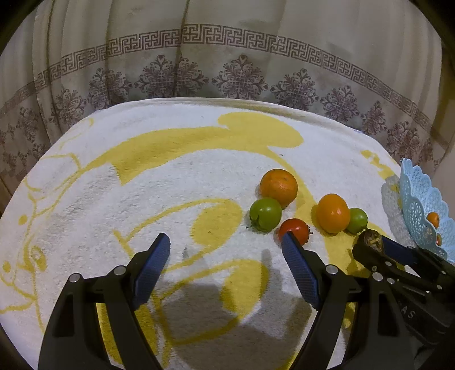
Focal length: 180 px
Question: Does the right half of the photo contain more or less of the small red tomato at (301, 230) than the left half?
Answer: more

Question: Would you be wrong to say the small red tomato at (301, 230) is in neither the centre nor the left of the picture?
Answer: no

